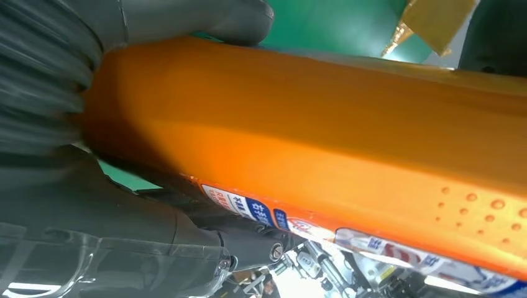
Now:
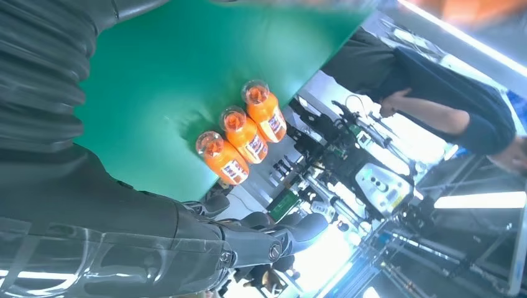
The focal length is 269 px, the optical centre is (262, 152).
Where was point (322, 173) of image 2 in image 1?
hidden
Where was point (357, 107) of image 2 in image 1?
hidden
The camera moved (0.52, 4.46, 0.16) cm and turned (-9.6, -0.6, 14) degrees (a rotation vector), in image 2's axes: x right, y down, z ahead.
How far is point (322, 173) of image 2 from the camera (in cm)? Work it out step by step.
Same point in image 1: hidden, so can't triangulate
Depth by eye ≈ 140.8 cm
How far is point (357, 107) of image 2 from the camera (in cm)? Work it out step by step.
Same point in image 1: hidden, so can't triangulate
Depth by eye ≈ 133.4 cm
